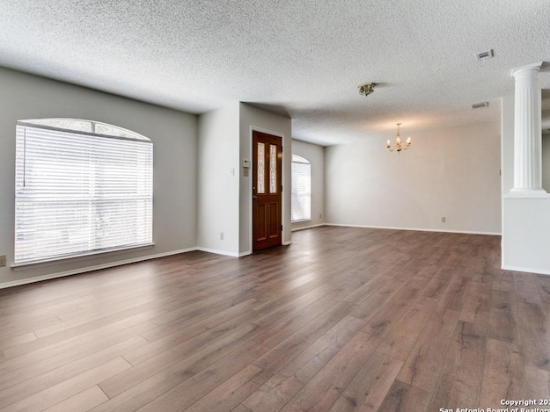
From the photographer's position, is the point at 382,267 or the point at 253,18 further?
the point at 382,267

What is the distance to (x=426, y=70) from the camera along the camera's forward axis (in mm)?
3539

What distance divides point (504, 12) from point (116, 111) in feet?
15.8

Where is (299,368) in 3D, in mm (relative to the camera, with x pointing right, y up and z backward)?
(150, -979, -1661)

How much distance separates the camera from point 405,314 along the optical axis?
2383 mm

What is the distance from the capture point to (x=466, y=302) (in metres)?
2.61

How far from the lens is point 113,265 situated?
4198mm

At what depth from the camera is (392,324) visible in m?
2.20

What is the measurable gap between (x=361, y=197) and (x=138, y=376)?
7894 mm

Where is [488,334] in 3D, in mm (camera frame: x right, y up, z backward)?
(1580, -948, -2024)

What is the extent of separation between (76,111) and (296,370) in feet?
14.0

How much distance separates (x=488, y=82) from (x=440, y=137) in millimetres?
3385

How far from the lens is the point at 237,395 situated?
1439 mm

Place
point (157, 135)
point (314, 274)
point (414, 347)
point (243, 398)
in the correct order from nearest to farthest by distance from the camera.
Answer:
point (243, 398), point (414, 347), point (314, 274), point (157, 135)

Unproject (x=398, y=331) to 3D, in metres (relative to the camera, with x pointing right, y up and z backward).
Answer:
(0.94, -0.95, -2.08)

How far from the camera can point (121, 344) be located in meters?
1.96

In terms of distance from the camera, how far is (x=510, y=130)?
4278 mm

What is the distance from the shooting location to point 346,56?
3152 mm

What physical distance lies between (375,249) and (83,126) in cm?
512

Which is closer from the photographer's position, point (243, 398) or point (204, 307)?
point (243, 398)

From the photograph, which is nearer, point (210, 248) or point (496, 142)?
point (210, 248)

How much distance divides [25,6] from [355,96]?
13.3ft

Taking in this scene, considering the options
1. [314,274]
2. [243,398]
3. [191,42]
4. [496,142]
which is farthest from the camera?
[496,142]
